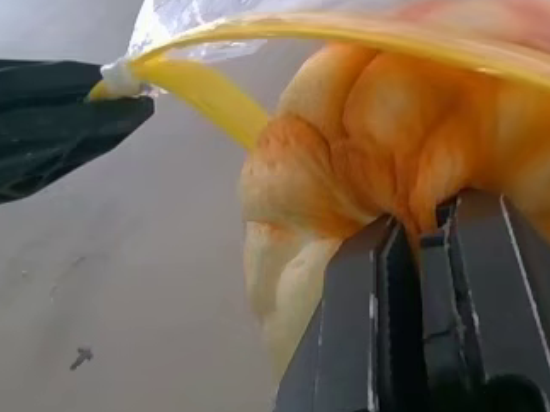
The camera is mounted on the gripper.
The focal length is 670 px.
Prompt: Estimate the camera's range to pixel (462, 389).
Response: around 0.062 m

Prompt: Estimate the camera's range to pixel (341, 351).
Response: around 0.068 m

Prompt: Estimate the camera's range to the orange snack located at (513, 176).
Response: around 0.093 m

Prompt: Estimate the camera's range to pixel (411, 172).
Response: around 0.097 m

